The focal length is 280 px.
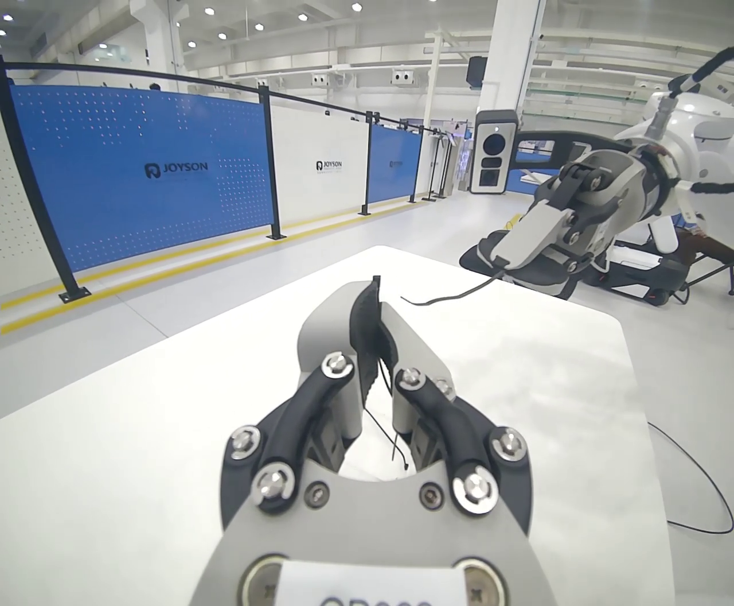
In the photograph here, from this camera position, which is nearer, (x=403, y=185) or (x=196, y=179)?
(x=196, y=179)

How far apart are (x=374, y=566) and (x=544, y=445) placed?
0.317 m

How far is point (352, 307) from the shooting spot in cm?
10.9

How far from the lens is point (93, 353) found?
1101 mm

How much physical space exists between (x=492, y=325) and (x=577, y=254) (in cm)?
30.7

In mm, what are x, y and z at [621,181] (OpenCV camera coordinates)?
(154, -76, 160)

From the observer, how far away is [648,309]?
1.881 metres

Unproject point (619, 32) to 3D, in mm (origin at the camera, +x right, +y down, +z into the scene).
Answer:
(3525, -3879, 3322)

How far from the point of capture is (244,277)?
1.814 meters

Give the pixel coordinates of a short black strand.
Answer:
(377,283)

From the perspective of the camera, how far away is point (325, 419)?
8.3 centimetres

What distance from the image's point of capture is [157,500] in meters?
0.211

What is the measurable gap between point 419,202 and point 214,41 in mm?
4768

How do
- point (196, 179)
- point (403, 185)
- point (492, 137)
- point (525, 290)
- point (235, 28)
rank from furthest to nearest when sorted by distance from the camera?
point (235, 28)
point (403, 185)
point (196, 179)
point (525, 290)
point (492, 137)

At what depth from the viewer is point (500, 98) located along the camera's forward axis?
364.6 cm

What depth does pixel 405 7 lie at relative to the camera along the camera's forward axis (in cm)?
412.0

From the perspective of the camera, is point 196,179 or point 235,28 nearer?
point 196,179

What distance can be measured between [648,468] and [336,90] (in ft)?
20.769
